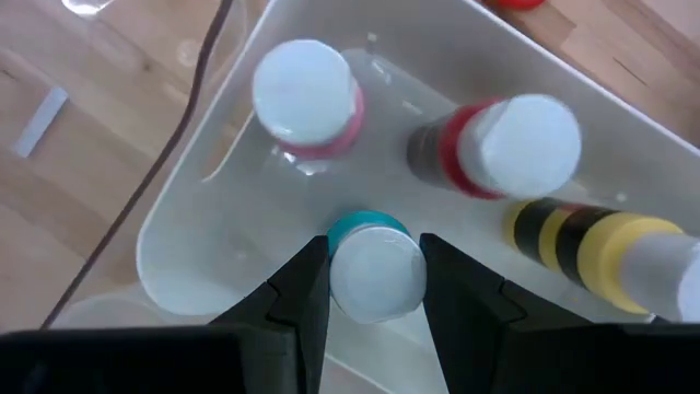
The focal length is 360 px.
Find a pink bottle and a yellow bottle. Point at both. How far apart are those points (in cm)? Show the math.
Pink bottle: pixel (306, 93), depth ~ 8.8 cm
Yellow bottle: pixel (613, 251), depth ~ 11.7 cm
Difference across the image ~ 10.8 cm
Depth difference = 11.7 - 8.8 = 2.9 cm
Straight-line distance = sqrt(difference across the image**2 + depth difference**2) = sqrt(10.8**2 + 2.9**2) = 11.2 cm
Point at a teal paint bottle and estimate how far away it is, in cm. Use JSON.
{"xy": [378, 268], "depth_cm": 9.6}
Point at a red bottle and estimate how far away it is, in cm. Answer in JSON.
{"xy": [503, 142], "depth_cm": 9.1}
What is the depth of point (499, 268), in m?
0.197
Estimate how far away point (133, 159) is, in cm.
19.5
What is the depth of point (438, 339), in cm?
9.0
